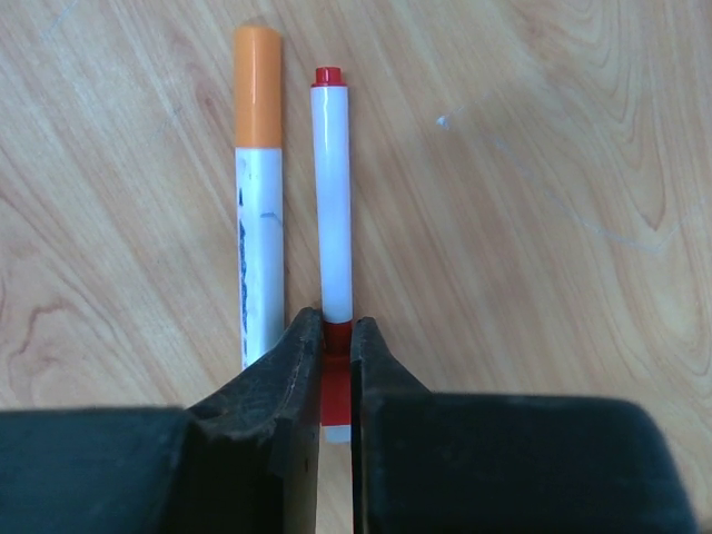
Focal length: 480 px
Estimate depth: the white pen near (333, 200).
132 mm
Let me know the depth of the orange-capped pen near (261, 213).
131 mm
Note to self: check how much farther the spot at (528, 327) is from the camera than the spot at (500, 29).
27 mm
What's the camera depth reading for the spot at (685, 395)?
175 mm
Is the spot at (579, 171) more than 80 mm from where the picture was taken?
Yes
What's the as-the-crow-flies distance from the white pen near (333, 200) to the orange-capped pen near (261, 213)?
20 mm
